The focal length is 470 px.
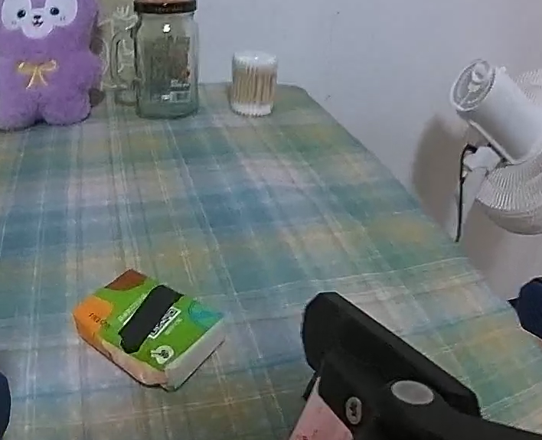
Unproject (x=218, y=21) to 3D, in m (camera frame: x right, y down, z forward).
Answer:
(-0.063, -0.273, 0.606)

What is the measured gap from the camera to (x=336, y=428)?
21.9 cm

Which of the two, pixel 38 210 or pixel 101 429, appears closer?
pixel 101 429

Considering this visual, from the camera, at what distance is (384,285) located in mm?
330

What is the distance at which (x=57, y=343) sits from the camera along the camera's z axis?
250 millimetres

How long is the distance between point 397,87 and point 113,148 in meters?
0.503

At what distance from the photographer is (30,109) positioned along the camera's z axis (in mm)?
475

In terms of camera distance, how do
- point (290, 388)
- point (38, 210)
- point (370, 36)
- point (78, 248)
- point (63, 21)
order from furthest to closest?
point (370, 36), point (63, 21), point (38, 210), point (78, 248), point (290, 388)

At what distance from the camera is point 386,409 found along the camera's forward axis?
6.5 centimetres

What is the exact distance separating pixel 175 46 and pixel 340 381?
48.2 centimetres

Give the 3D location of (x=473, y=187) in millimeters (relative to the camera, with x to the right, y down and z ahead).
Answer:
(331, -55, 715)

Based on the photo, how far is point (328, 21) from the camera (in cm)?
65.5

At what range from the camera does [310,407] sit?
0.749ft

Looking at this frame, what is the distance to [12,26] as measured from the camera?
442 millimetres

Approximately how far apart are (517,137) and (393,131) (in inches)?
9.09

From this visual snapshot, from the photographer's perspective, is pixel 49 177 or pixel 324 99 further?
pixel 324 99

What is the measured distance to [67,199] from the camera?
1.236 ft

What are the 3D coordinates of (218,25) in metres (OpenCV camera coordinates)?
(-0.063, -0.268, 0.609)

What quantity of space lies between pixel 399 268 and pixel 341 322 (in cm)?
26.2

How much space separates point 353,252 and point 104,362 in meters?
0.199

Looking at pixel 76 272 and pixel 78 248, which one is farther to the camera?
pixel 78 248

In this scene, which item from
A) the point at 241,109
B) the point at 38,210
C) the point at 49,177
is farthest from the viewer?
the point at 241,109

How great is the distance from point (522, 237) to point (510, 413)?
1.052 metres
